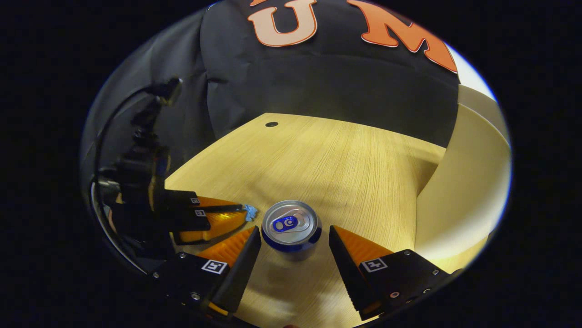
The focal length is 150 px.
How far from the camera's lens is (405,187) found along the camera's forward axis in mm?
265

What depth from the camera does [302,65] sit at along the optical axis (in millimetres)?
423

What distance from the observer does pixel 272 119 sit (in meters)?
0.658

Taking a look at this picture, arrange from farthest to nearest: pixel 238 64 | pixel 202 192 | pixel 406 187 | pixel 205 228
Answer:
pixel 238 64
pixel 202 192
pixel 406 187
pixel 205 228

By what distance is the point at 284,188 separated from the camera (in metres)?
0.320

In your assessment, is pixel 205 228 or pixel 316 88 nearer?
pixel 205 228

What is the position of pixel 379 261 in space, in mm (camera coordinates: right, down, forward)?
(58, 69, 64)

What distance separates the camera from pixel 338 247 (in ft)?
0.362

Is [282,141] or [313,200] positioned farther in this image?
[282,141]

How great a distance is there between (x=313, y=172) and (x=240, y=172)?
19.0 centimetres

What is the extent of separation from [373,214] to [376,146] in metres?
0.276

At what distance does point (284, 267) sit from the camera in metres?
0.178

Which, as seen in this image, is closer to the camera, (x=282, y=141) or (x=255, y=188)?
(x=255, y=188)

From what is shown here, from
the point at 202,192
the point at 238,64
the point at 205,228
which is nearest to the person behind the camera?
the point at 205,228

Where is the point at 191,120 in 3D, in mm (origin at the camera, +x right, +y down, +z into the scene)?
(-410, -225, 461)

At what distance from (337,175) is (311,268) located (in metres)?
0.239

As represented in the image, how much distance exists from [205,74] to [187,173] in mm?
518

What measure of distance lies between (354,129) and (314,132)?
161 mm

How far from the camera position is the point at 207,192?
31.9 centimetres

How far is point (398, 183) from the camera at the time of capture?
0.920ft

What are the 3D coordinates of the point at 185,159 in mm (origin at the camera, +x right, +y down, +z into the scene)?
(-547, -54, 601)

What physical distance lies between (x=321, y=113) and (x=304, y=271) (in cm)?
63.1

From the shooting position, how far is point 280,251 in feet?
0.389
